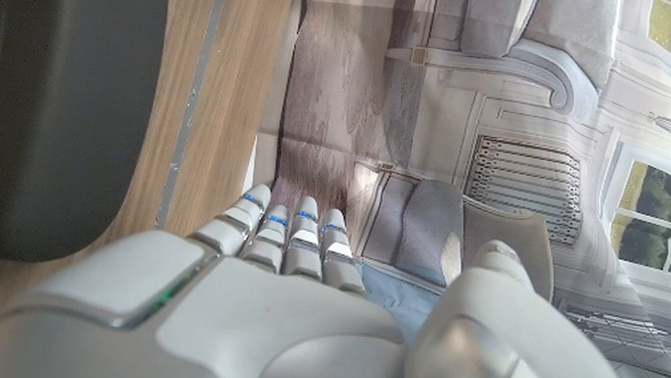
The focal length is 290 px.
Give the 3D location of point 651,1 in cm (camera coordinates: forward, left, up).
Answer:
(50.4, -55.6, 30.3)

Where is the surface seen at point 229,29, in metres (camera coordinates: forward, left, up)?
(0.324, 0.109, 0.153)

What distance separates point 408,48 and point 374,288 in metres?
0.38

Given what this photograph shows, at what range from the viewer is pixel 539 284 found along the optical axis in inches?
19.27

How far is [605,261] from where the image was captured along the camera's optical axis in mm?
459

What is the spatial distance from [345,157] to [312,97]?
116 millimetres

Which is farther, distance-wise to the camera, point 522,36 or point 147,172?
point 522,36

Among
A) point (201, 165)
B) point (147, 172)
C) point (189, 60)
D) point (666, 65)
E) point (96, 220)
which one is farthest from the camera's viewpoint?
point (666, 65)

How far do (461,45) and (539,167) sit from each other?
0.740 feet

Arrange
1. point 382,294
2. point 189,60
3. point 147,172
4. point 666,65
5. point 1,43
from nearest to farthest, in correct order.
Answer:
point 1,43 → point 147,172 → point 189,60 → point 382,294 → point 666,65

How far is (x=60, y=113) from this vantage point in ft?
0.37

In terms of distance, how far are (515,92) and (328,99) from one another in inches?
12.43

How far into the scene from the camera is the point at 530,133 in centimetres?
46.8

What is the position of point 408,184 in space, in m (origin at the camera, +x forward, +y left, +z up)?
(0.543, -0.137, 0.007)

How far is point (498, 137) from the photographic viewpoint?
0.48m

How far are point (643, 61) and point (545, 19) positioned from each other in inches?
7.86

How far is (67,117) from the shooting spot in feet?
0.38

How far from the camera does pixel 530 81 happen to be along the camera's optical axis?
1.544ft

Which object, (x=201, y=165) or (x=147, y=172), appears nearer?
(x=147, y=172)

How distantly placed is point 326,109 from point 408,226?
0.25 metres

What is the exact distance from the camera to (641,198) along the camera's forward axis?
506mm

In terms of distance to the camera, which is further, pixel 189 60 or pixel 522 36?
pixel 522 36

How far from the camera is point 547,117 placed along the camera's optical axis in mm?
463
